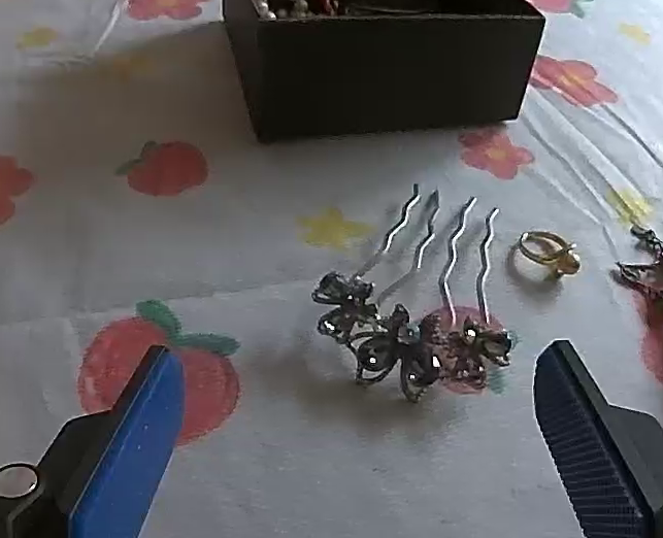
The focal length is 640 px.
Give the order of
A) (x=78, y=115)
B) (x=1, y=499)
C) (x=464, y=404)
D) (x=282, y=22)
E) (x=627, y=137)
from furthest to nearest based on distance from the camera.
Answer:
(x=627, y=137)
(x=78, y=115)
(x=282, y=22)
(x=464, y=404)
(x=1, y=499)

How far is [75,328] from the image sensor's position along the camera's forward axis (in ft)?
0.629

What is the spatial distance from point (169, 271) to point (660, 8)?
1.452 feet

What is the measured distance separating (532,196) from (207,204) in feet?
0.434

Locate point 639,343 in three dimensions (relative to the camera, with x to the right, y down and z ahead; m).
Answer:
(0.108, 0.029, 0.205)

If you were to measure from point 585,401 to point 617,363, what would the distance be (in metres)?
0.120

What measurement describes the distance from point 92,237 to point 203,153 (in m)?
0.062

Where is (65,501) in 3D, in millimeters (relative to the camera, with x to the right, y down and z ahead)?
(-35, 32, 76)

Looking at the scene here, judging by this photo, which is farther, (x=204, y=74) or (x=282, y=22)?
(x=204, y=74)

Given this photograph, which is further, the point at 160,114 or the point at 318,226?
the point at 160,114

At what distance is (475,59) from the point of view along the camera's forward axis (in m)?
0.255

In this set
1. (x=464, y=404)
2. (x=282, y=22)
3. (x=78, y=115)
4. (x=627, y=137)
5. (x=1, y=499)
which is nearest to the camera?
(x=1, y=499)

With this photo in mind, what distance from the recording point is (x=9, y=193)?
0.230m

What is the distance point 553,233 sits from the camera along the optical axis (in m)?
0.241

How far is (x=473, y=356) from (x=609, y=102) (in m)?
0.205

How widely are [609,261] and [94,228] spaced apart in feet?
0.643

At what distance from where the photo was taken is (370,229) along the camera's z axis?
234 mm

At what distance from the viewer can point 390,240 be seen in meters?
0.230

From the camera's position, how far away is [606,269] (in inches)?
9.01

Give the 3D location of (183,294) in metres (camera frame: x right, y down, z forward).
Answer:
(-0.049, 0.009, 0.206)

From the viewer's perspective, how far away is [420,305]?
0.211 metres

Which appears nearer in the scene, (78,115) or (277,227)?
(277,227)

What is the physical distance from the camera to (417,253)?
225 millimetres
